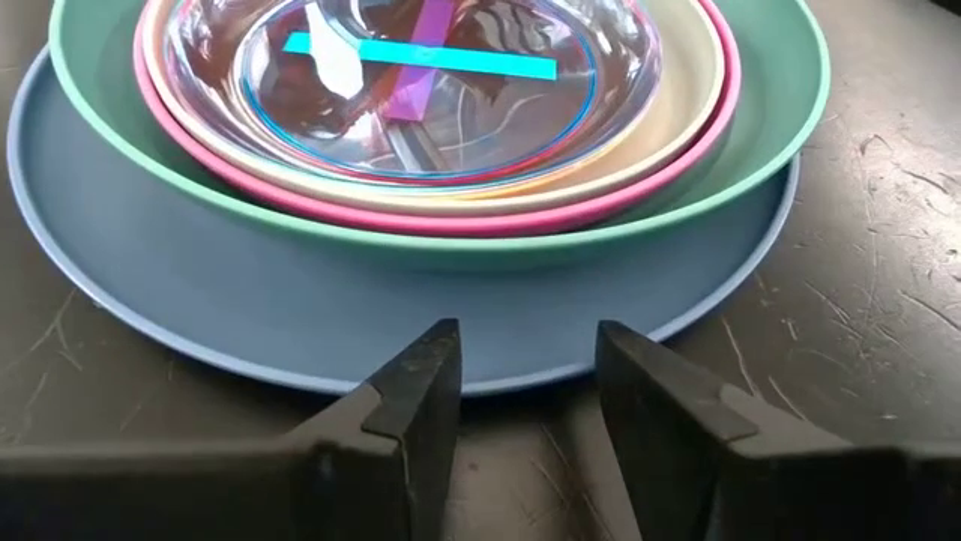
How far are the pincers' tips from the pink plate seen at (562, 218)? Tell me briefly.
Estimated at 3.4 centimeters.
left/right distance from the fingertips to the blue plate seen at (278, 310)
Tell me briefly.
Close to 6.6 centimeters to the left.
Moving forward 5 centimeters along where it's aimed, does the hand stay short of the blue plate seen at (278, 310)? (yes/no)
No
